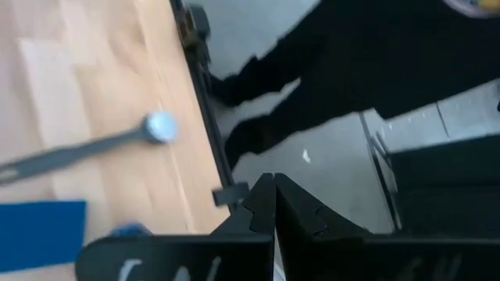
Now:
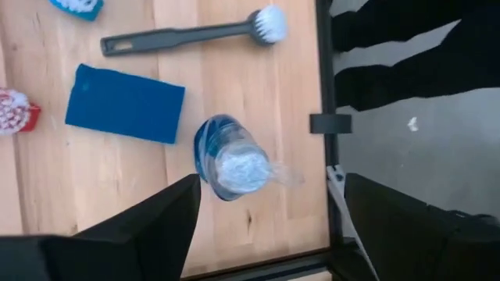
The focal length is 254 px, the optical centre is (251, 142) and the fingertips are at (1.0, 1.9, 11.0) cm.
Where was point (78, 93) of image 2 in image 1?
out of view
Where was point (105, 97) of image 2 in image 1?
out of view
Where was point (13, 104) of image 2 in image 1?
out of view
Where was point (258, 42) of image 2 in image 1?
[154, 142]
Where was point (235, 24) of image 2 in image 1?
[130, 133]
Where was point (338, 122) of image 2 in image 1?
[238, 191]
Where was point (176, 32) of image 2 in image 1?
[69, 151]
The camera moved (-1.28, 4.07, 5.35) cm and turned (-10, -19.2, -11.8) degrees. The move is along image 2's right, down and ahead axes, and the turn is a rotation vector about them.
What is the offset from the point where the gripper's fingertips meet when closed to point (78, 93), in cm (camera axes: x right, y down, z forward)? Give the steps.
Same point in image 1: out of view, so can't triangulate
Depth ≈ 24.5 cm
Right of the camera ≈ -17.0 cm
Down from the camera ≈ -4.9 cm
From the fingertips = (right, down, depth) - fingertips = (-17.0, -4.9, 24.5) - (1.0, 1.9, 11.0) = (-18.0, -6.8, 13.5) cm
Would the fingertips close on that exact spot? no
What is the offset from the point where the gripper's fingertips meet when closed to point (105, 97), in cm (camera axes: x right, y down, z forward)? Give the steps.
Same point in image 1: out of view, so can't triangulate
Depth ≈ 25.2 cm
Right of the camera ≈ -14.7 cm
Down from the camera ≈ -4.6 cm
From the fingertips = (right, down, depth) - fingertips = (-14.7, -4.6, 25.2) - (1.0, 1.9, 11.0) = (-15.7, -6.5, 14.2) cm
Would the fingertips close on that exact spot? no
